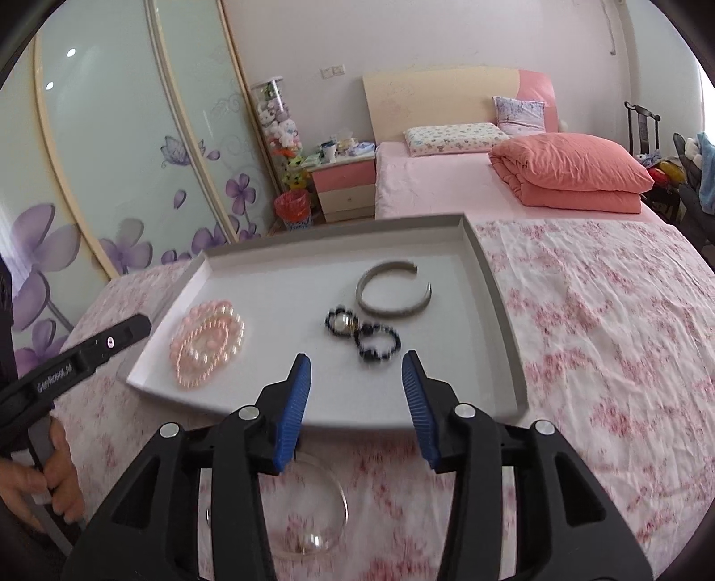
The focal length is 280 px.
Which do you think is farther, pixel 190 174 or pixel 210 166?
pixel 210 166

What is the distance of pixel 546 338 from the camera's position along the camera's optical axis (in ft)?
0.553

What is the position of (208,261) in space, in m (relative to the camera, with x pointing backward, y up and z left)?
(-0.333, 0.039, 0.200)

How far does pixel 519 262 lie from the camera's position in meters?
0.236

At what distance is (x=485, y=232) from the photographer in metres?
0.285

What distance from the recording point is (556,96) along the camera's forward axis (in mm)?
1334

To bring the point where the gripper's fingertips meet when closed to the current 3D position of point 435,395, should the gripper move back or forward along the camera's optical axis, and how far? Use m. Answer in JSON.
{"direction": "back", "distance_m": 0.044}

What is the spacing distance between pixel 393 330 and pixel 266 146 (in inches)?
88.39

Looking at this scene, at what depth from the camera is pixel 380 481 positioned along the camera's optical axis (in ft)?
0.419

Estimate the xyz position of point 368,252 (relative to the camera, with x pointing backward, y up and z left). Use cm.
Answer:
(-28.9, 3.9, -1.1)

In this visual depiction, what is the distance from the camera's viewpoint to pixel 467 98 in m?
1.512

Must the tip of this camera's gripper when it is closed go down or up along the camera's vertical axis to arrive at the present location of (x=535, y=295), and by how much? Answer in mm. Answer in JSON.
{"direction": "up", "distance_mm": 32}

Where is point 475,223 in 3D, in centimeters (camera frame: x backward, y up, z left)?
(-30.1, 7.9, -14.1)

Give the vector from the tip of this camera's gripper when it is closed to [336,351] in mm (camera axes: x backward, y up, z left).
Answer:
(-75, -10, 17)

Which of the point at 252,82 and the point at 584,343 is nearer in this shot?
the point at 584,343

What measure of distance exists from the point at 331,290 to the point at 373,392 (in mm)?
114

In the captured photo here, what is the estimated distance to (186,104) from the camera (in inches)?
41.61

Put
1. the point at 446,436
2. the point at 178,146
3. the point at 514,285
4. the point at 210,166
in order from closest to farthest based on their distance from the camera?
1. the point at 446,436
2. the point at 514,285
3. the point at 178,146
4. the point at 210,166

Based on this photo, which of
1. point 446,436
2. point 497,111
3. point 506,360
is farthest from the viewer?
point 497,111

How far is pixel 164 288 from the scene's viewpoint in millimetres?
354

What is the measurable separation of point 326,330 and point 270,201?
6.875 ft

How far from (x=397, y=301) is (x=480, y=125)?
1.925 m

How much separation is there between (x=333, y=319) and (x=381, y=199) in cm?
102.0

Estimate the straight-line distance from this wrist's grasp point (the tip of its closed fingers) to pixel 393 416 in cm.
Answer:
5.4

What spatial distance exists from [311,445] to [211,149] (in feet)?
5.692

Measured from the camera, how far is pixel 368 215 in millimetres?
1949

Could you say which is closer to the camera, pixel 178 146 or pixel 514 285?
pixel 514 285
